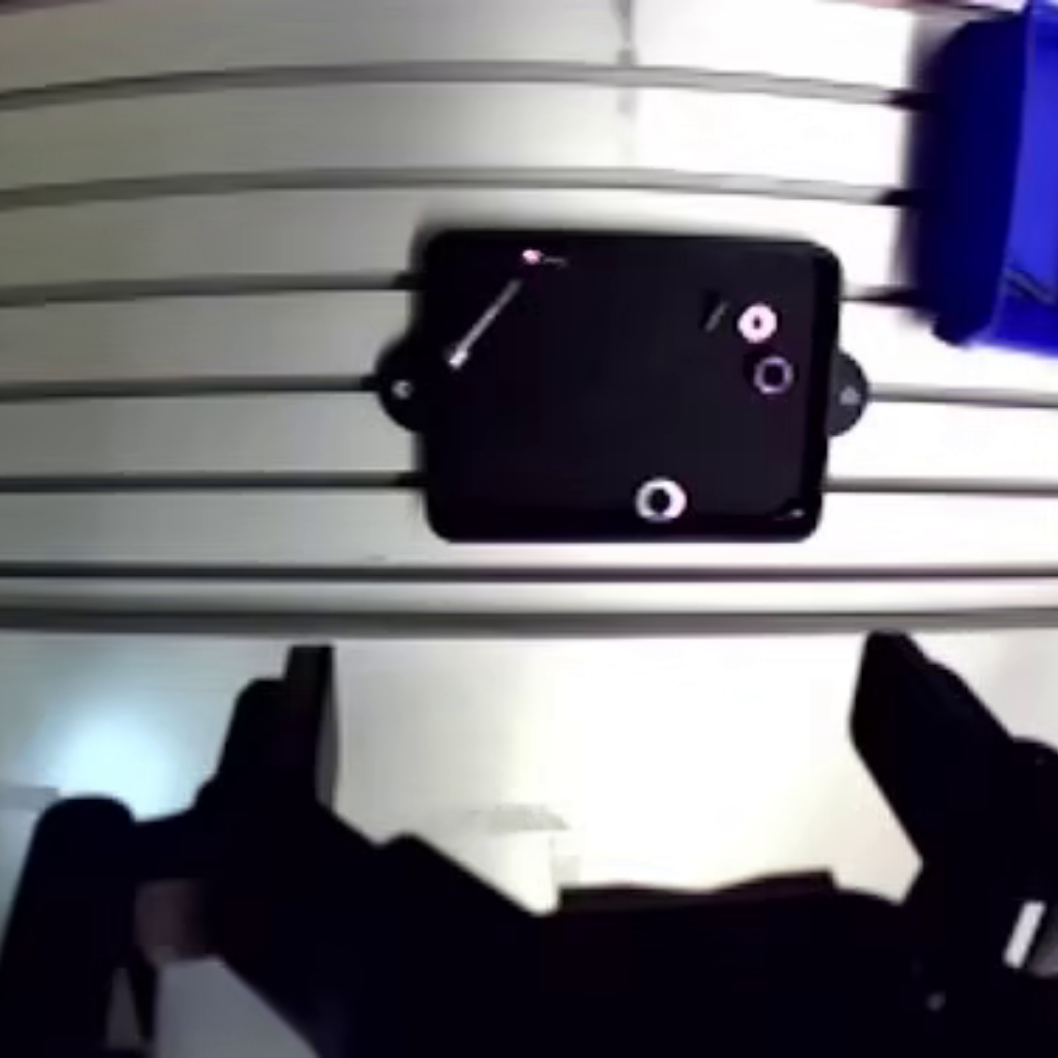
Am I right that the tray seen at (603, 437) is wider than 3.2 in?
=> Yep
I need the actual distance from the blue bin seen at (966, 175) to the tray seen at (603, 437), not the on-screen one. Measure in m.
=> 0.224 m
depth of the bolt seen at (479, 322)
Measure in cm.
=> 49.5 cm
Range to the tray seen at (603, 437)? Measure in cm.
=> 52.2 cm
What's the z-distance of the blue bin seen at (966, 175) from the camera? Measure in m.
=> 0.443 m
